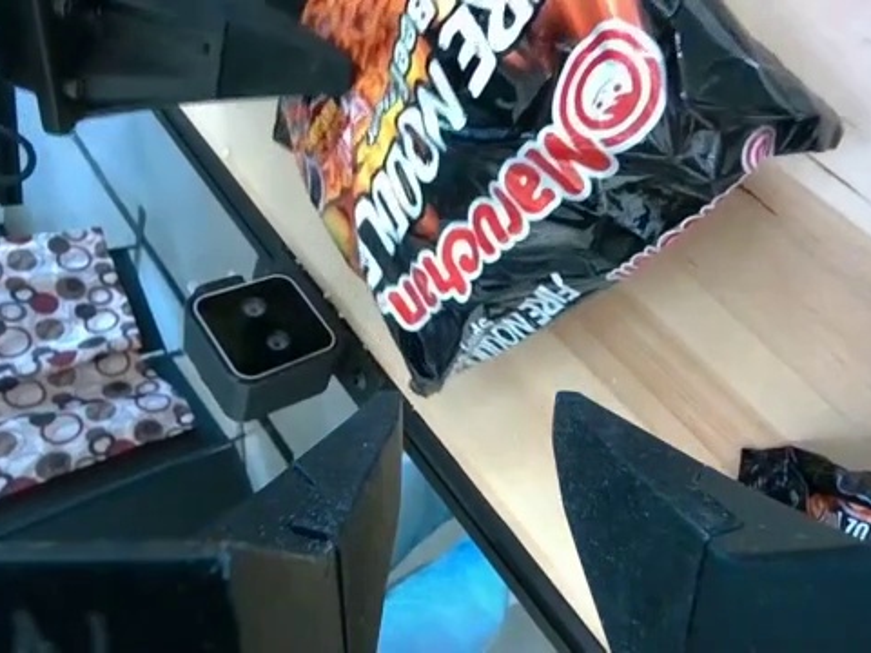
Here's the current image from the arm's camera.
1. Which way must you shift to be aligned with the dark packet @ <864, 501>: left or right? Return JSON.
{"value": "right"}
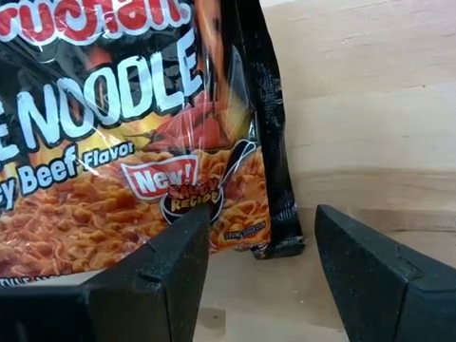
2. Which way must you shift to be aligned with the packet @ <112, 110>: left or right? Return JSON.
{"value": "left"}
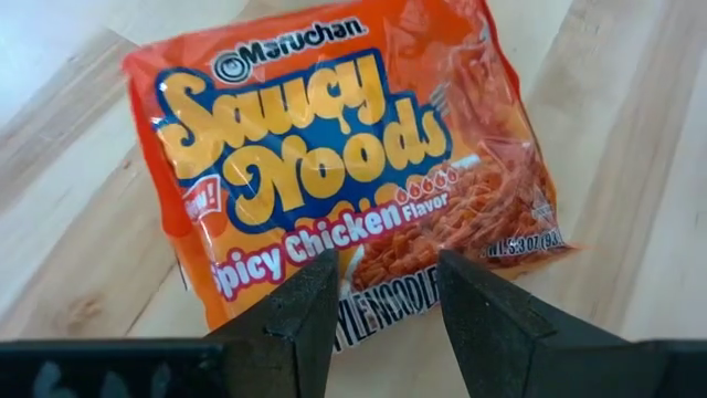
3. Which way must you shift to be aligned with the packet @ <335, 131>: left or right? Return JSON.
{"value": "left"}
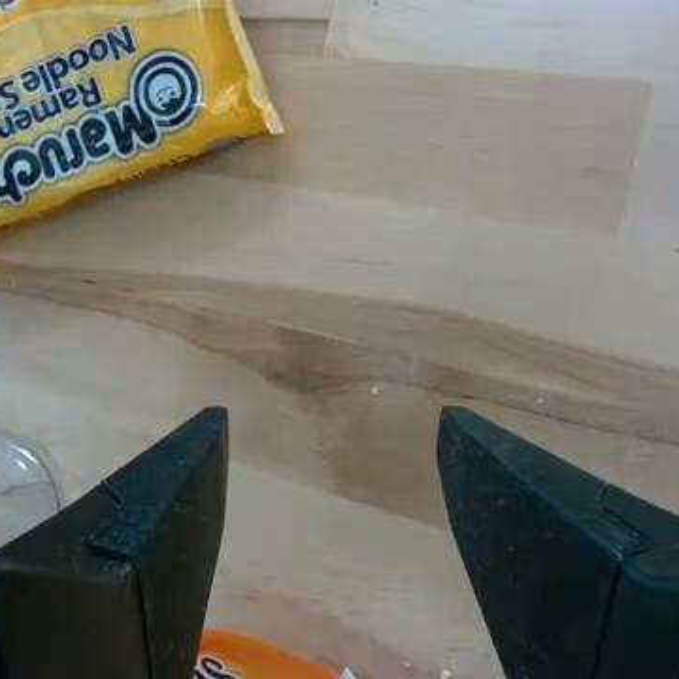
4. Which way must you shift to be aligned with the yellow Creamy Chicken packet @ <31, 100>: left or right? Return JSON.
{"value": "left"}
